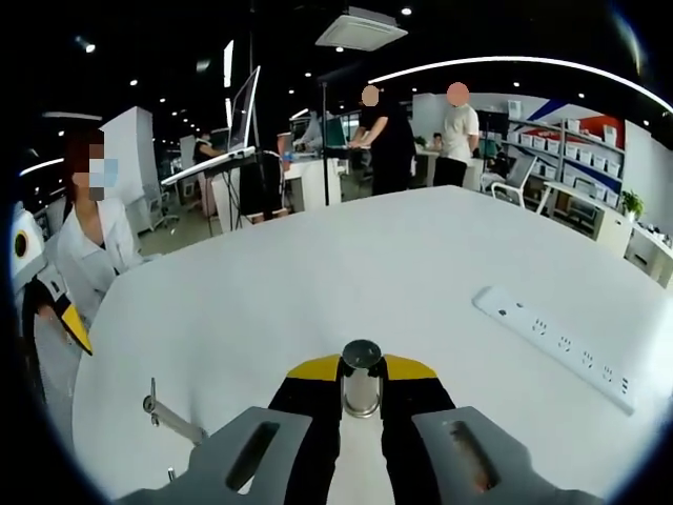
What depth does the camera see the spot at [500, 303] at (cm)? 22.4 cm
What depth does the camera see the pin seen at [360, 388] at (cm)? 10.9 cm
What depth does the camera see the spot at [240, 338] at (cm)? 20.0 cm
